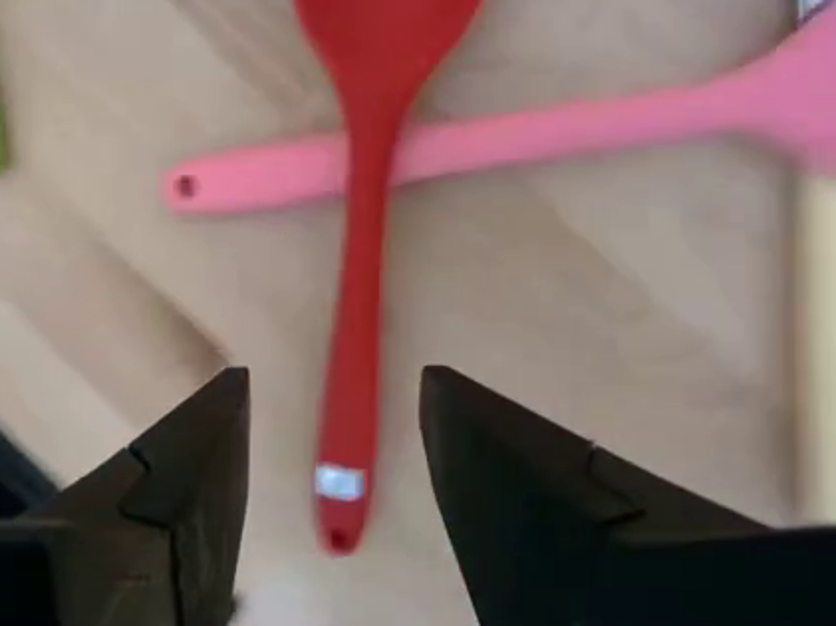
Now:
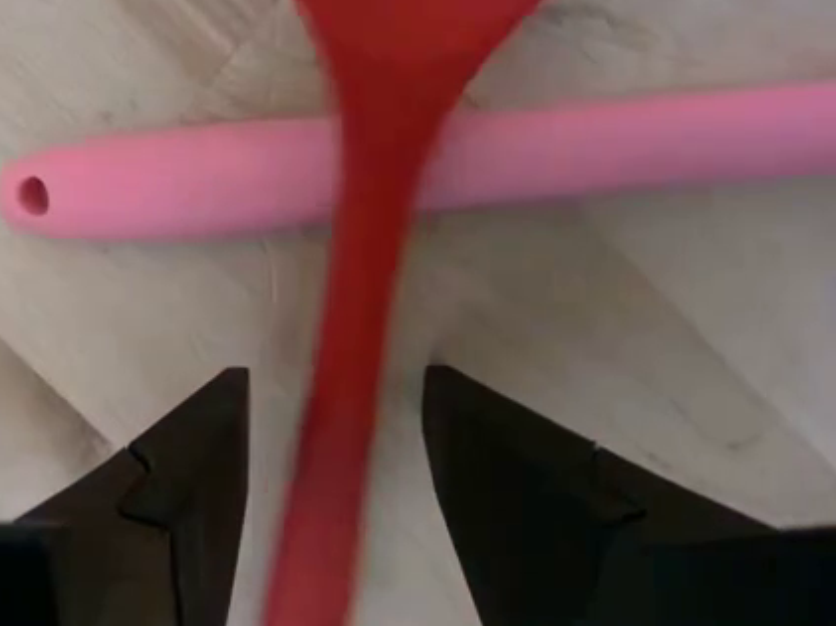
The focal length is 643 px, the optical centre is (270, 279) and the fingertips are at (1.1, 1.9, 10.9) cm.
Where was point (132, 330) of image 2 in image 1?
[246, 271]
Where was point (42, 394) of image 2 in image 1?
[179, 327]
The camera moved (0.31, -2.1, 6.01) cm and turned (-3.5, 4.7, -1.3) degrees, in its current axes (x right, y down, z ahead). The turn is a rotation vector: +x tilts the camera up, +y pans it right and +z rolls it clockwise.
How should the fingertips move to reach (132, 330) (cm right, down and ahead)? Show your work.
Same point in image 1: (246, 271)
Lens distortion: small
With the camera's turn undone = (246, 271) rotated by (3.5, -4.7, 1.3) degrees = (193, 230)
Shift in y = 230 − 330 = -100 px
Pixels from centre = 230 − 279 = -49 px
Depth = (focal length × move down − pixels from centre × move ahead) / shift = (643 × (-2.1) − (-49) × 6.01) / (-100) = (-1350.3 − (-294.49)) / (-100) = -1055.81 / (-100) = 10.6 cm
Right of the camera = (x − centre x) × depth / focal length = (132 − 270) × 10.6 / 643 = -2.3 cm
Down from the camera = (y − centre y) × depth / focal length = (330 − 279) × 10.6 / 643 = 0.8 cm
Offset = (right, down, depth) − fingertips = (-2.3, 0.8, 10.6) − (1.1, 1.9, 10.9) = (-3.4, -1.1, -0.3) cm
Would closing now pinch that exact spot? maybe
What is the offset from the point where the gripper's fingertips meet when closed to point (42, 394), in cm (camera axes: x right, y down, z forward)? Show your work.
Same point in image 1: (179, 327)
Lens distortion: small
With the camera's turn undone = (179, 327) rotated by (3.5, -4.7, 1.3) degrees = (124, 285)
Shift in y = 285 − 394 = -109 px
Pixels from centre = 285 − 279 = 6 px
Depth = (focal length × move down − pixels from centre × move ahead) / shift = (643 × (-2.1) − 6 × 6.01) / (-109) = (-1350.3 − 36.06) / (-109) = -1386.36 / (-109) = 12.7 cm
Right of the camera = (x − centre x) × depth / focal length = (42 − 270) × 12.7 / 643 = -4.5 cm
Down from the camera = (y − centre y) × depth / focal length = (394 − 279) × 12.7 / 643 = 2.3 cm
Offset = (right, down, depth) − fingertips = (-4.5, 2.3, 12.7) − (1.1, 1.9, 10.9) = (-5.6, 0.4, 1.8) cm
Would closing now pinch that exact spot? no
